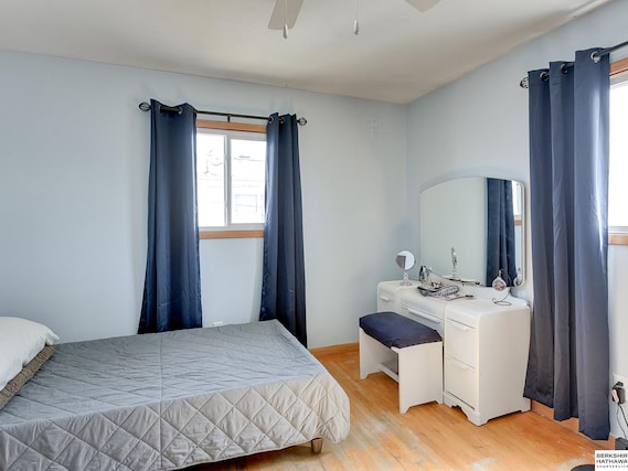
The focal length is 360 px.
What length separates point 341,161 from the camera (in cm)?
346

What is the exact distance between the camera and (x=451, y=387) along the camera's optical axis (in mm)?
2439

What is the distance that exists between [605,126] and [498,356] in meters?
1.44

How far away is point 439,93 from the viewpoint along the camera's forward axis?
323 cm

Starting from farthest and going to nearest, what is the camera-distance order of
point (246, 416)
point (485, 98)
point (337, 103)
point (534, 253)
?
point (337, 103) → point (485, 98) → point (534, 253) → point (246, 416)

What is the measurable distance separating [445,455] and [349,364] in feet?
4.32

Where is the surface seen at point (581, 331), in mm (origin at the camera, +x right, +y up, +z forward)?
(1434, -516, 1927)

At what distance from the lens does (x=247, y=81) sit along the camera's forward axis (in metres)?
3.09

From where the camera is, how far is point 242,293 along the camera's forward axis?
10.4 feet

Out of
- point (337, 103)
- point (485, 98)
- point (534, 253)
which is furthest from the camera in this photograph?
point (337, 103)

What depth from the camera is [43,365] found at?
85.9 inches

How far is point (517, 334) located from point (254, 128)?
8.30 ft

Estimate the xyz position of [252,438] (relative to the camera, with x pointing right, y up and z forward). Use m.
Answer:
(-0.30, -0.99, 1.78)

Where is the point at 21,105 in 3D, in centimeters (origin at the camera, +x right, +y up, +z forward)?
(-204, 91, 258)

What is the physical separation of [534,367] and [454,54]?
218cm

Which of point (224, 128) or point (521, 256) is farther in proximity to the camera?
point (224, 128)

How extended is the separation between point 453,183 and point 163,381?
99.2 inches

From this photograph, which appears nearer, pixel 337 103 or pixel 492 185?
pixel 492 185

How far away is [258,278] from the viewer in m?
3.20

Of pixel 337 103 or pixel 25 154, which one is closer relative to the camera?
pixel 25 154

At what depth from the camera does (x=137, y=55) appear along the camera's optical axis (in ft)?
8.56

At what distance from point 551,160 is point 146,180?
2833mm

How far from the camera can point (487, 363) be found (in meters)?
2.23
